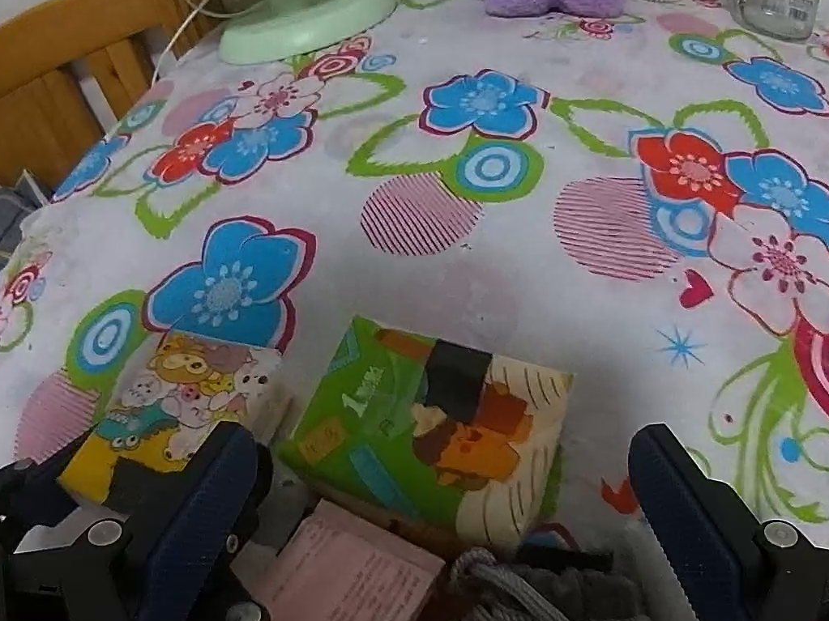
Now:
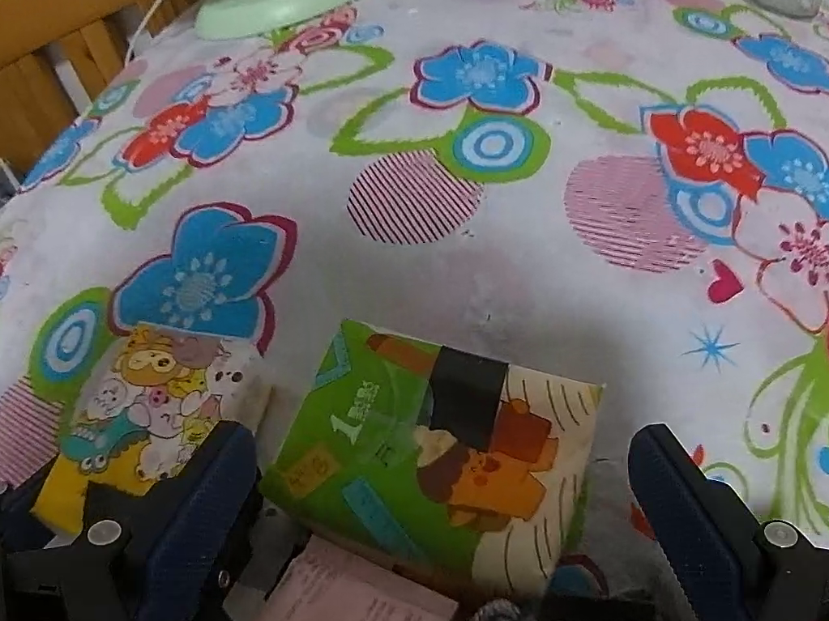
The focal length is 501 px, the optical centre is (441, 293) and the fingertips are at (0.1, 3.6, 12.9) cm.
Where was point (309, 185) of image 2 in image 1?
[326, 203]
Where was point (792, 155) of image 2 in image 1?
[771, 174]
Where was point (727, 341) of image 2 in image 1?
[696, 341]
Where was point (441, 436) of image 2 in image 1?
[433, 411]
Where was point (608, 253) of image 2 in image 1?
[590, 264]
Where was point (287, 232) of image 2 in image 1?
[306, 244]
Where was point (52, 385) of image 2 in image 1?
[88, 376]
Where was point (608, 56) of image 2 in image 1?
[601, 83]
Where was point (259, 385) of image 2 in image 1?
[282, 393]
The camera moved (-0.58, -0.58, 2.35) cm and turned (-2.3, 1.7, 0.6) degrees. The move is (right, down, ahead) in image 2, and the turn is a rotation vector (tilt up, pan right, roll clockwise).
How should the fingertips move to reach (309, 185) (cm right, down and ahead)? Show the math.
Match in image 1: (326, 203)
Lens distortion: small
Without the rotation = (326, 203) rotated by (2.3, -1.7, -0.6) degrees = (308, 183)
Shift in y = 183 - 185 = -2 px, too small to triangulate
Depth: about 20.7 cm
Right of the camera: about -5.7 cm
Down from the camera: about -4.6 cm
From the fingertips = (right, down, depth) - fingertips = (-5.7, -4.6, 20.7) - (0.1, 3.6, 12.9) = (-5.8, -8.2, 7.8) cm
Between the fingers? no
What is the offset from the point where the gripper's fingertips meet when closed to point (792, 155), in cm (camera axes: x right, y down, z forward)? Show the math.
Match in image 1: (771, 174)
Lens distortion: too large to triangulate
Depth: about 19.3 cm
Right of the camera: about 17.1 cm
Down from the camera: about -6.7 cm
From the fingertips = (right, down, depth) - fingertips = (17.1, -6.7, 19.3) - (0.1, 3.6, 12.9) = (17.0, -10.3, 6.4) cm
Between the fingers? no
